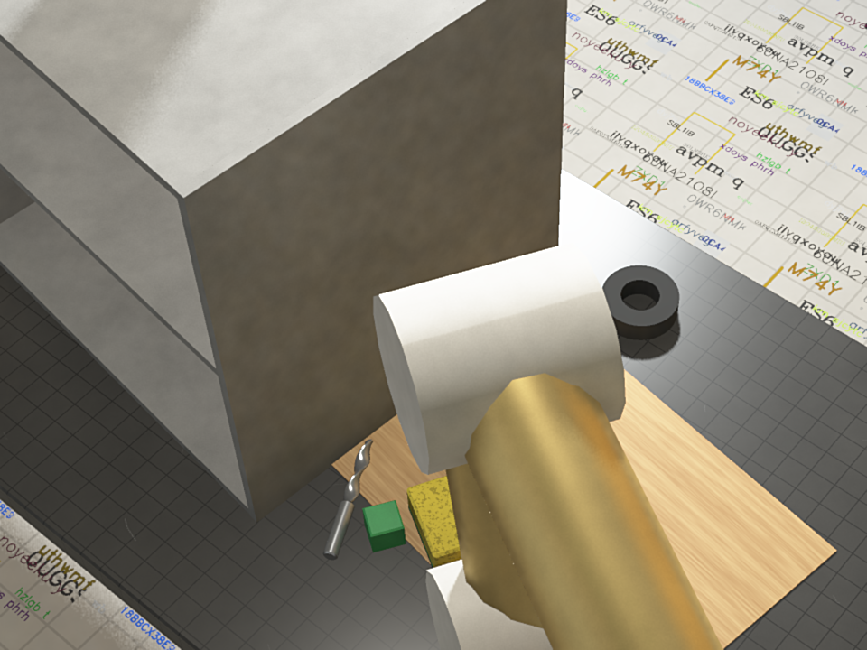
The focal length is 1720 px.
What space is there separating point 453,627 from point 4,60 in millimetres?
632

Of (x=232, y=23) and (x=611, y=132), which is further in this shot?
(x=611, y=132)

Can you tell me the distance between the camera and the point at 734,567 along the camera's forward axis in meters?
1.259

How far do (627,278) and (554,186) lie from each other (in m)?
0.134

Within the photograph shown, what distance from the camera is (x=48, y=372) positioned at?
4.565ft

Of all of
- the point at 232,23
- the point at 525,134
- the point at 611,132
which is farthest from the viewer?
the point at 611,132

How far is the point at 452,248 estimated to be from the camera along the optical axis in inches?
49.55

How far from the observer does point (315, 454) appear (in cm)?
129.9

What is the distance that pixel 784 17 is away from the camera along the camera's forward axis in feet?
8.253

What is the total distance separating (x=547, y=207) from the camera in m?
1.323

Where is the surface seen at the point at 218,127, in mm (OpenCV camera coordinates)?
(-131, -120, 1041)

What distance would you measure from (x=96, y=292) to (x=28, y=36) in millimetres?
369

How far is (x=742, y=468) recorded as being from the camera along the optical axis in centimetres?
131.2

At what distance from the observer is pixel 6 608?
1.963 metres

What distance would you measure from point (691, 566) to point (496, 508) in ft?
1.374

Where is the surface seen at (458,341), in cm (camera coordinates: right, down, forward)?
(1.3, 0.9, 87.9)

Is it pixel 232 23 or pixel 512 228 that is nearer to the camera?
pixel 232 23

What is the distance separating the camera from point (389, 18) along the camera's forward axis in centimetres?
109.5

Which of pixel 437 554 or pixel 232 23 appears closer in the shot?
pixel 232 23

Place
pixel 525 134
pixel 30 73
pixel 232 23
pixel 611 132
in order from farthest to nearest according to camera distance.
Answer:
1. pixel 611 132
2. pixel 30 73
3. pixel 525 134
4. pixel 232 23

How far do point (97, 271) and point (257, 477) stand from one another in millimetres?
288

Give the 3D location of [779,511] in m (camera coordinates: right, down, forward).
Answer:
(0.260, 0.140, 1.286)

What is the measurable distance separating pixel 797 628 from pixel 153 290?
51.7cm
